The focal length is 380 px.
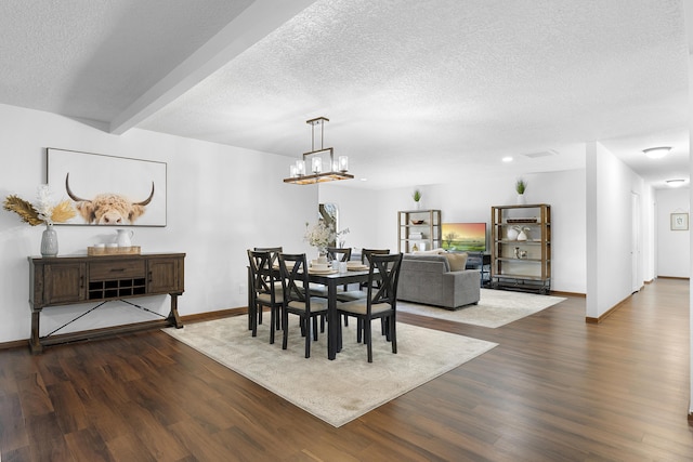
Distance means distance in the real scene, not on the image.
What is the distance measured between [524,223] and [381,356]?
5878mm

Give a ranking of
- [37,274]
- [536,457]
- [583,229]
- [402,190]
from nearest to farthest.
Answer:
1. [536,457]
2. [37,274]
3. [583,229]
4. [402,190]

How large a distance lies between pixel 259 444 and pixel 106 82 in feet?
11.0

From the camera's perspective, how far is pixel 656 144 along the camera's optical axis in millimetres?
5414

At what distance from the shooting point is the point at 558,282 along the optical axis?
7.96 metres

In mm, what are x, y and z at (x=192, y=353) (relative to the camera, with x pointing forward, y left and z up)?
(3791, 1545, -1225)

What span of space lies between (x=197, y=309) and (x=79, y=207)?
198 centimetres

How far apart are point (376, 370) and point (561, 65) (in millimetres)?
2911

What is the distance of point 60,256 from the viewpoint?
4086 millimetres

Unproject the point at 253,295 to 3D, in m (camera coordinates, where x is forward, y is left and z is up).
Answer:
(4.53, 1.11, -0.78)

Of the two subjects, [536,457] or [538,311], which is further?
[538,311]

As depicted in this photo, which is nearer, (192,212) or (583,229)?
(192,212)

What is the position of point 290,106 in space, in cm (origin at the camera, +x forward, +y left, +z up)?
(394, 58, 129)

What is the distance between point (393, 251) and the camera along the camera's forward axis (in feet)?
36.3

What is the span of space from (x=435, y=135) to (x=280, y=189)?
274 centimetres

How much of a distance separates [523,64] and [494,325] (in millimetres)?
3267

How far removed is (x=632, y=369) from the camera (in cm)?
334

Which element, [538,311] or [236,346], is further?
[538,311]

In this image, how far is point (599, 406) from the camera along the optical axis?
2.61m

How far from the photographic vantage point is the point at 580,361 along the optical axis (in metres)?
3.53

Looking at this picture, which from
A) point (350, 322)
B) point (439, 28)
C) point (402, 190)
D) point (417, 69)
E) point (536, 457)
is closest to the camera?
point (536, 457)

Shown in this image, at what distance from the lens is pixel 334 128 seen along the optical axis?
470cm

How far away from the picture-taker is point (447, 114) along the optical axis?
4184 millimetres
